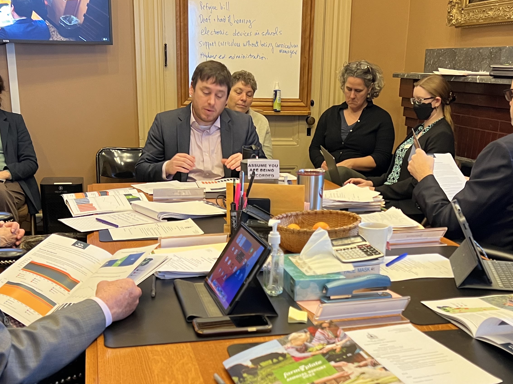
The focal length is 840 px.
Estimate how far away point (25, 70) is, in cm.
514.0
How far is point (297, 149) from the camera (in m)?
5.815
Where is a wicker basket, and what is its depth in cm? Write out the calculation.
Pixel: (309, 220)
Endpoints: (279, 232), (360, 219)
Apparent size = sqrt((360 - 279)^2 + (232 - 219)^2) = 82 px
Physical size ≈ 24.3 cm
Distance from the camera = focal length * physical size / apparent size = 840 * 24.3 / 82 = 248.9 cm
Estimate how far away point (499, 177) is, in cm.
304.0
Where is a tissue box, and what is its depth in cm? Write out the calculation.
Pixel: (317, 280)
Endpoints: (285, 284), (379, 270)
Apparent size = sqrt((379 - 285)^2 + (284 - 270)^2) = 95 px
Physical size ≈ 24.4 cm
Distance from the camera = focal length * physical size / apparent size = 840 * 24.4 / 95 = 215.7 cm
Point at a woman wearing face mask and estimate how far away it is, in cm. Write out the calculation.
Pixel: (428, 140)
Endpoints: (388, 206), (446, 82)
Apparent size = sqrt((446 - 388)^2 + (206 - 82)^2) = 137 px
Physical size ≈ 70.6 cm
Distance from the camera = focal length * physical size / apparent size = 840 * 70.6 / 137 = 432.9 cm
